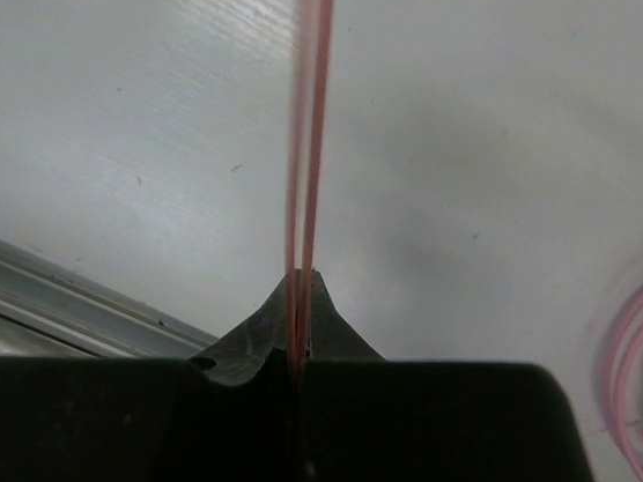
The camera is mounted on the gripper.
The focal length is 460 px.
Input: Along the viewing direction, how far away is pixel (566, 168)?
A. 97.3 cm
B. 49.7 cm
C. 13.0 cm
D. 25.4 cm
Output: D
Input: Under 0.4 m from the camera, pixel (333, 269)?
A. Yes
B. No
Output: A
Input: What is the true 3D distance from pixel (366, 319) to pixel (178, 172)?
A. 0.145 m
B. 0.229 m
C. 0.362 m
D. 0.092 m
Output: A
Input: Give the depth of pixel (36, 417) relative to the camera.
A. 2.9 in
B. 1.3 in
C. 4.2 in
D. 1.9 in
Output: B
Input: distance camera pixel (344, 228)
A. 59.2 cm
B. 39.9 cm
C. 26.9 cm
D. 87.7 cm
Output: C
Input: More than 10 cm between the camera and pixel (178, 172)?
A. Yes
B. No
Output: A
